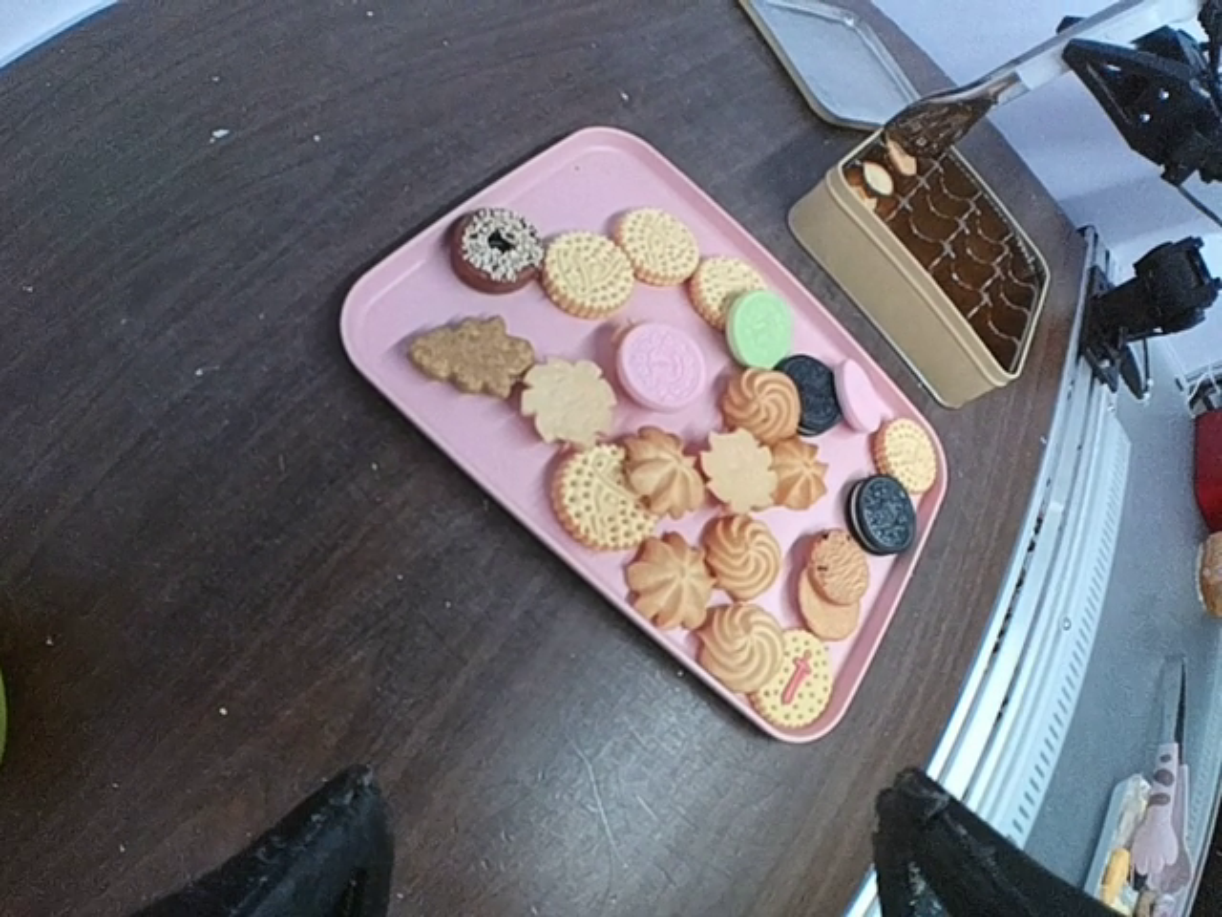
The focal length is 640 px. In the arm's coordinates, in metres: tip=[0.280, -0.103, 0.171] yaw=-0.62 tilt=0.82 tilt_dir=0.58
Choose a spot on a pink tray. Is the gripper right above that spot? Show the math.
Pink tray: pixel (600, 172)
Spot straight below the gripper: (483, 733)
Error right in the picture ~ 0.041 m
Error up in the picture ~ 0.296 m
Picture right, in the arm's axes = (cos(yaw), sin(yaw)) = (cos(-0.62), sin(-0.62)) = (0.814, -0.581)
Picture up, in the arm's axes = (-sin(yaw), cos(yaw)) = (0.581, 0.814)
Move = error right * picture right + error up * picture up = 0.041 * (0.814, -0.581) + 0.296 * (0.581, 0.814) = (0.205, 0.217) m
Target = tip + move = (0.280, -0.103) + (0.205, 0.217) = (0.485, 0.114) m
Length of the move = sqrt(0.205**2 + 0.217**2) = 0.299 m
Lined up (within 0.02 m)? 0.299 >= 0.02, so no
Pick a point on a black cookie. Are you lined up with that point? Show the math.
Black cookie: pixel (812, 377)
Spot straight below the gripper: (483, 733)
Error right in the picture ~ 0.166 m
Error up in the picture ~ 0.184 m
Picture right, in the arm's axes = (cos(yaw), sin(yaw)) = (cos(-0.62), sin(-0.62)) = (0.814, -0.581)
Picture up, in the arm's axes = (-sin(yaw), cos(yaw)) = (0.581, 0.814)
Move = error right * picture right + error up * picture up = 0.166 * (0.814, -0.581) + 0.184 * (0.581, 0.814) = (0.242, 0.053) m
Target = tip + move = (0.280, -0.103) + (0.242, 0.053) = (0.522, -0.050) m
Length of the move = sqrt(0.242**2 + 0.053**2) = 0.248 m
Lined up (within 0.02 m)? 0.248 >= 0.02, so no
